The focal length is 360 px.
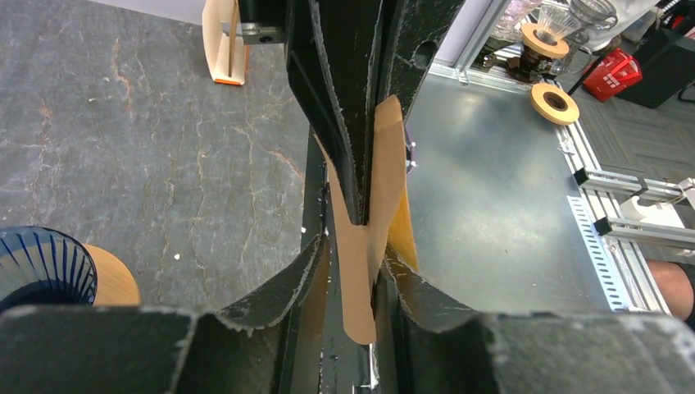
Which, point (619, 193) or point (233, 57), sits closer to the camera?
point (233, 57)

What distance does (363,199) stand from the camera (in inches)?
5.71

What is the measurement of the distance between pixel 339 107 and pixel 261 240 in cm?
38.1

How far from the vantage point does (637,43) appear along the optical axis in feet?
9.740

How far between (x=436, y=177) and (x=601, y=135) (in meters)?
2.304

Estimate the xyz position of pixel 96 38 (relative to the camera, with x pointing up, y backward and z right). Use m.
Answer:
(0.265, -0.582, -0.426)

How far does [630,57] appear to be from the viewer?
93.05 inches

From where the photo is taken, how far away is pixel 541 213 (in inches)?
24.90

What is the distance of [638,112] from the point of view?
2624 millimetres

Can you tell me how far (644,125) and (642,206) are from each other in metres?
2.435

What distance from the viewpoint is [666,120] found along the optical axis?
268.1cm

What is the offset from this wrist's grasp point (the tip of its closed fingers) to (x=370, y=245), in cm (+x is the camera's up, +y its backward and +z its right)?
(-0.1, 0.3, 0.9)

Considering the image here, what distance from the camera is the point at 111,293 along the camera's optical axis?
264 millimetres

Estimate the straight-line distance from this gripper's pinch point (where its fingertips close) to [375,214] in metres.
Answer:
0.017

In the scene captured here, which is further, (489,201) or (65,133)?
(489,201)

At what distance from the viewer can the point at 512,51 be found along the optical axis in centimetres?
88.0

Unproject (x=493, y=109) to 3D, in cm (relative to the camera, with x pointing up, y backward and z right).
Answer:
(19.1, -76.4, 30.4)

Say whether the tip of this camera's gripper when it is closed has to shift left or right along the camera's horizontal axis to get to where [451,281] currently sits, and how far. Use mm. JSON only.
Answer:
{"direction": "right", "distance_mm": 143}

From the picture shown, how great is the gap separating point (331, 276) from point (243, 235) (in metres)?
0.128

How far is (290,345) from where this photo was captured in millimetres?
63

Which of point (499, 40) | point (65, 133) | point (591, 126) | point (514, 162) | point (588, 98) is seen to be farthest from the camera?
point (588, 98)

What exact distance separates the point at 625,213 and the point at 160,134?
2.792 ft

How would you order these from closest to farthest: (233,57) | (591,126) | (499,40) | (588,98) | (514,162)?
(233,57) < (514,162) < (499,40) < (591,126) < (588,98)

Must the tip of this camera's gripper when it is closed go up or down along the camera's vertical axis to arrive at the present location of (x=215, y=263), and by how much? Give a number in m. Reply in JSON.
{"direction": "down", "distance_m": 0.063}

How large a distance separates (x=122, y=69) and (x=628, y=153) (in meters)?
2.774

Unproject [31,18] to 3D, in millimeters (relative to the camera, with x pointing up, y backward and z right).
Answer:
(289, -568, -519)
